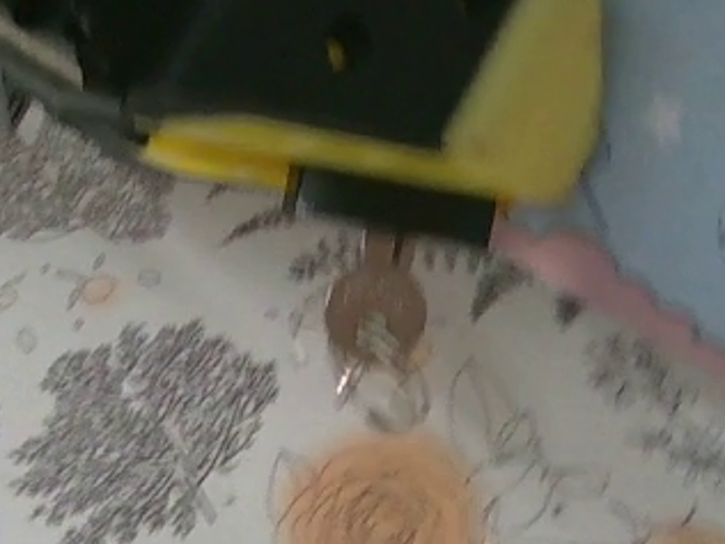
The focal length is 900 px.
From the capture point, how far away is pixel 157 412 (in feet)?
0.654

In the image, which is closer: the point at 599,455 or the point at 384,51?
the point at 384,51

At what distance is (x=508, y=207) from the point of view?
14.1cm

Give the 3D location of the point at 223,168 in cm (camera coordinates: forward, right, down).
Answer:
(13.8, -2.1, -1.6)

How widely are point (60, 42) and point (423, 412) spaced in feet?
0.395

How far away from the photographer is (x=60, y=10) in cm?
9.8

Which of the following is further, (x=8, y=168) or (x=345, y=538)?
(x=8, y=168)

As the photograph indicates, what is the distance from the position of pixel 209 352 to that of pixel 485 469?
6.9 cm

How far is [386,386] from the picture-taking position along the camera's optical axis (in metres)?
0.199

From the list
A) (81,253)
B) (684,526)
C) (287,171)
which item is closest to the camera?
(287,171)

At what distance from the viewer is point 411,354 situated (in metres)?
0.204

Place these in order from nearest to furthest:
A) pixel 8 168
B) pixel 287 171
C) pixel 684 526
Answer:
pixel 287 171 < pixel 684 526 < pixel 8 168

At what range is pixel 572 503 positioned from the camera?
17.8 centimetres

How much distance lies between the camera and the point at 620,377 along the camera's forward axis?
196 millimetres

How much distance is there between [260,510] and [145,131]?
93 mm

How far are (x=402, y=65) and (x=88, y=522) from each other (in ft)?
0.405

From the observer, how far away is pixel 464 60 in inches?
4.35

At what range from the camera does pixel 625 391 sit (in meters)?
0.194

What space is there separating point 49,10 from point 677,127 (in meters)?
0.085

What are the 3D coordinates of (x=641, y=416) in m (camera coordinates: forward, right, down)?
(0.190, 0.056, 0.030)

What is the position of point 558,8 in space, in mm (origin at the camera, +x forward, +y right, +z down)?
(116, 23, -31)

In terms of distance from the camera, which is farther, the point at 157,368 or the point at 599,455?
the point at 157,368
